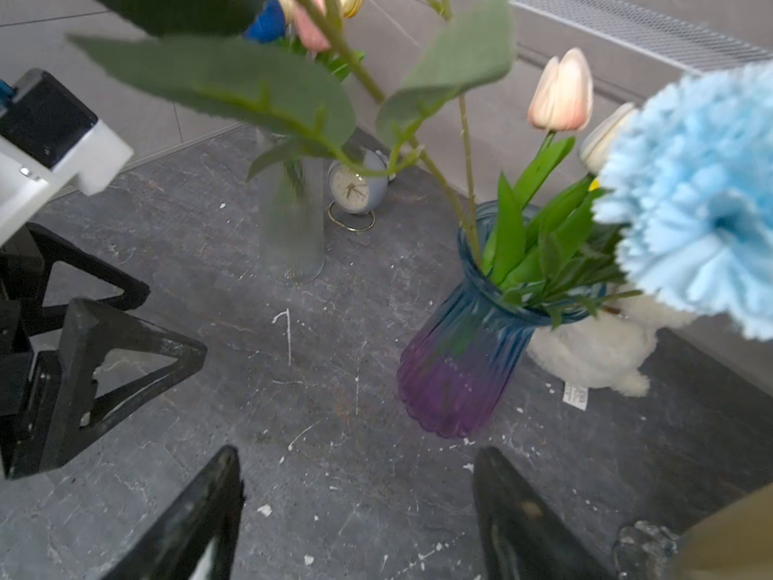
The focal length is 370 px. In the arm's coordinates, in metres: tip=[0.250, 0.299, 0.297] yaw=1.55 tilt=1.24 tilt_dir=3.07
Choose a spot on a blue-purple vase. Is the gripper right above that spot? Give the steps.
Blue-purple vase: pixel (461, 355)
Going straight down, the gripper lands: below the image
Offset right in the image ≈ 0.098 m
Offset up in the image ≈ 0.123 m
Image right, in the arm's axes = (cos(yaw), sin(yaw)) = (cos(1.55), sin(1.55)) = (0.021, 1.000)
Image up, in the arm's axes = (-sin(yaw), cos(yaw)) = (-1.000, 0.021)
Move = offset right × image right + offset up × image up = 0.098 × (0.021, 1.000) + 0.123 × (-1.000, 0.021) = (-0.121, 0.101) m
Goal = tip + move = (0.250, 0.299) + (-0.121, 0.101) = (0.129, 0.400) m
Length of the move = √((-0.121)² + 0.101²) = 0.158 m
Lined up (within 0.02 m)? 0.158 ≥ 0.02, so no
